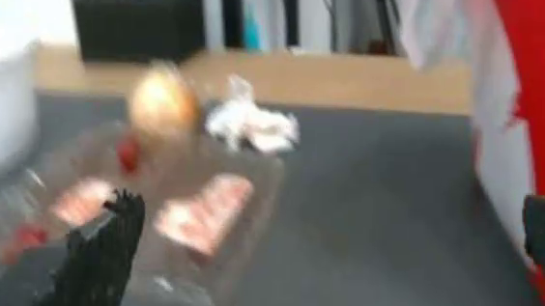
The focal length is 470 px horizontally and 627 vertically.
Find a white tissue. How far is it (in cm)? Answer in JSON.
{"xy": [235, 122], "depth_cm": 54.5}
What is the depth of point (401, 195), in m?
0.451
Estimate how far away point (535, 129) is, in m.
0.260
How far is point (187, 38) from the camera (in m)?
0.878
